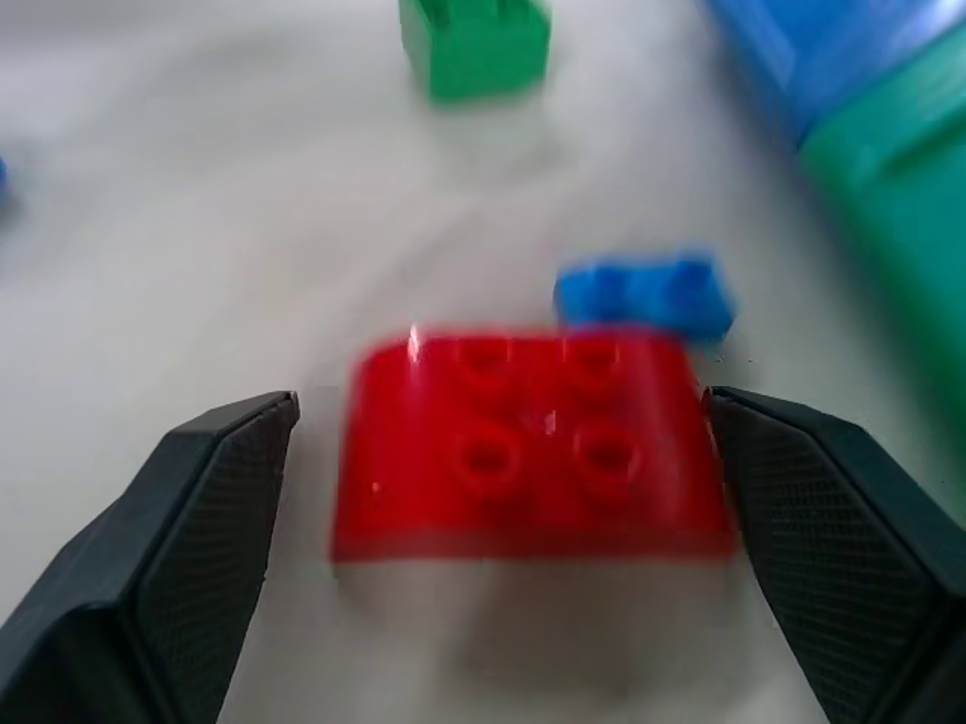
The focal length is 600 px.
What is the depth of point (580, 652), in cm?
8.7
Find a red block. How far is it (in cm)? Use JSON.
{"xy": [527, 447], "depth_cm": 8.4}
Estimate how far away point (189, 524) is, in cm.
6.3
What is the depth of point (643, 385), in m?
0.092
